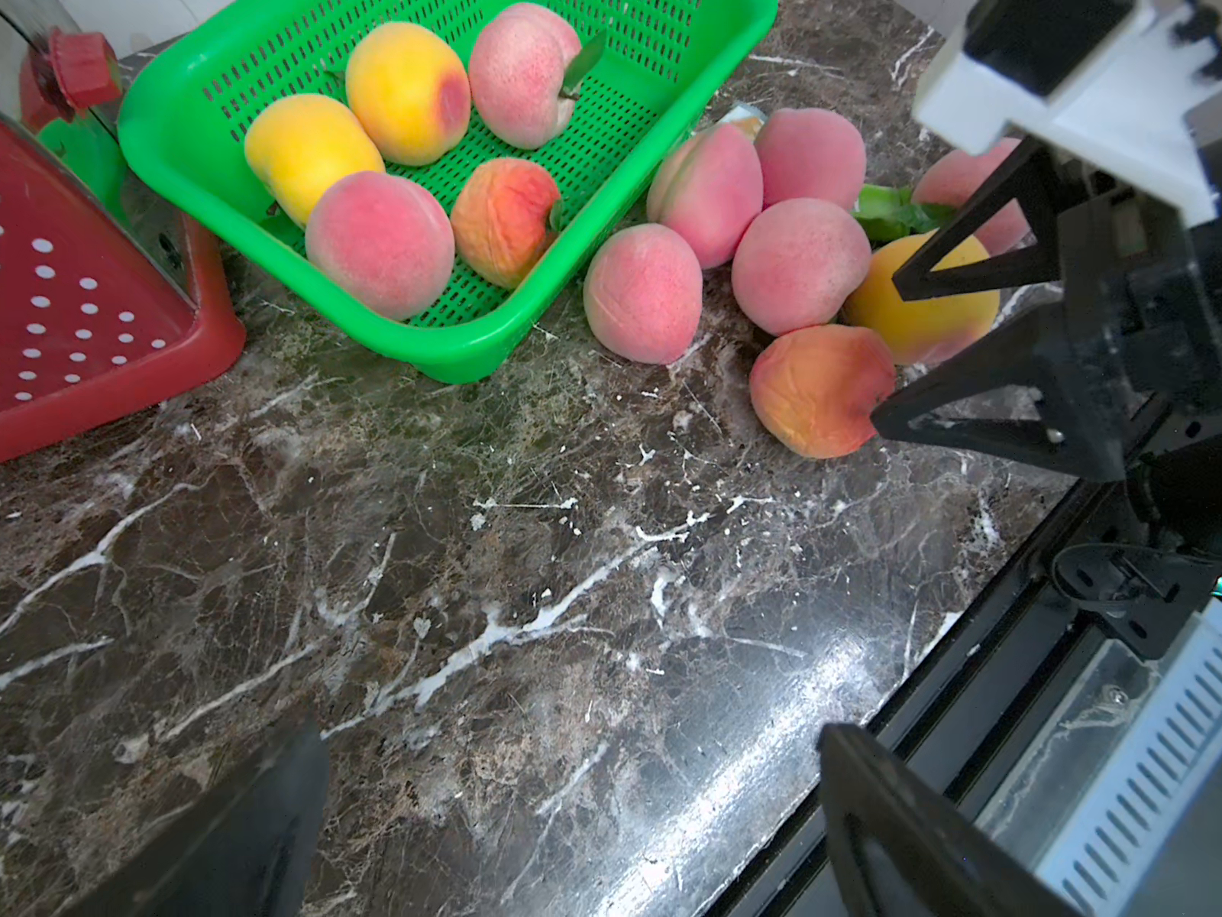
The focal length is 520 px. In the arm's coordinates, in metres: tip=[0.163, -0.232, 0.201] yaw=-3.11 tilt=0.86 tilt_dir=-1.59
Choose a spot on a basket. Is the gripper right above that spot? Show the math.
Basket: pixel (270, 49)
Spot straight below the gripper: (546, 702)
Error right in the image ~ -0.181 m
Error up in the image ~ 0.357 m
Image right, in the arm's axes = (cos(yaw), sin(yaw)) = (cos(-3.11), sin(-3.11)) = (-1.000, -0.032)
Image up, in the arm's axes = (-sin(yaw), cos(yaw)) = (0.032, -1.000)
Move = error right * image right + error up * image up = -0.181 * (-1.000, -0.032) + 0.357 * (0.032, -1.000) = (0.192, -0.351) m
Target = tip + move = (0.163, -0.232) + (0.192, -0.351) = (0.355, -0.583) m
Length of the move = sqrt(0.192**2 + (-0.351)**2) = 0.400 m
Lined up (within 0.02 m)? 0.400 >= 0.02, so no
